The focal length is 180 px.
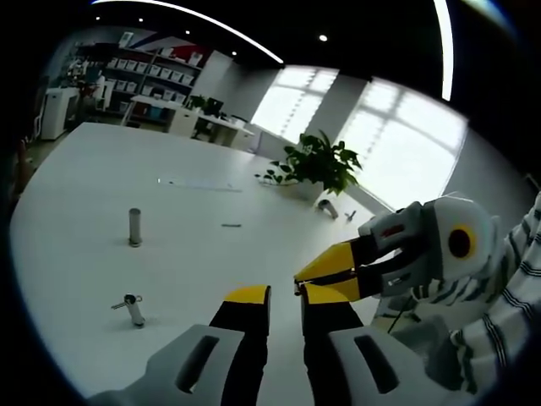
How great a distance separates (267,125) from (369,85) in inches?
91.89

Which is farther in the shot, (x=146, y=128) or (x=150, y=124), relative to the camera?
(x=150, y=124)

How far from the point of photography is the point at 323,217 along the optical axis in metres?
0.813

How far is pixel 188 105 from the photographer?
8.642 feet

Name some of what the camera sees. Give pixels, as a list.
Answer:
- windows (396, 160)

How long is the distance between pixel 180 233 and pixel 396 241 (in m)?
0.344

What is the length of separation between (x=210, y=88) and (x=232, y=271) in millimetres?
5440

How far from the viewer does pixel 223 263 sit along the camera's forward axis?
0.306 meters

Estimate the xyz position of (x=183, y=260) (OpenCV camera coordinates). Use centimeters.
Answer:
(-16.7, 9.1, 25.9)

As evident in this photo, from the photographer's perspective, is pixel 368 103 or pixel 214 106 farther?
pixel 214 106

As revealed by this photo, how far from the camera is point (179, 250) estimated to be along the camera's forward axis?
27.1cm

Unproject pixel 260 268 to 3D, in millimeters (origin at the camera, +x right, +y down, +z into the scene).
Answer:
(-44, 123, 343)

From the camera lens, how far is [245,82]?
4.358 meters

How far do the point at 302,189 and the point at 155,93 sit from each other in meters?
4.768

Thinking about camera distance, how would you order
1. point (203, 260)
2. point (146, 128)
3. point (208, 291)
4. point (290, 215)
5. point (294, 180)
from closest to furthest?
point (208, 291) < point (203, 260) < point (290, 215) < point (294, 180) < point (146, 128)

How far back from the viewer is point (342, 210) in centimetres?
115.8

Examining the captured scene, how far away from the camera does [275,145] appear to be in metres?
1.508

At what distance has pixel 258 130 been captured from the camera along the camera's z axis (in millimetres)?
3809
